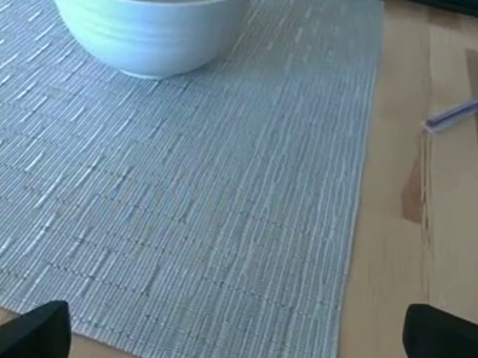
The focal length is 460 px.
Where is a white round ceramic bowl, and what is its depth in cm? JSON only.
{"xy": [154, 30], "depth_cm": 29.7}
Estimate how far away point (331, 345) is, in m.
0.23
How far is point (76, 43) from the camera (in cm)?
39.5
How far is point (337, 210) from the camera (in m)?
0.30
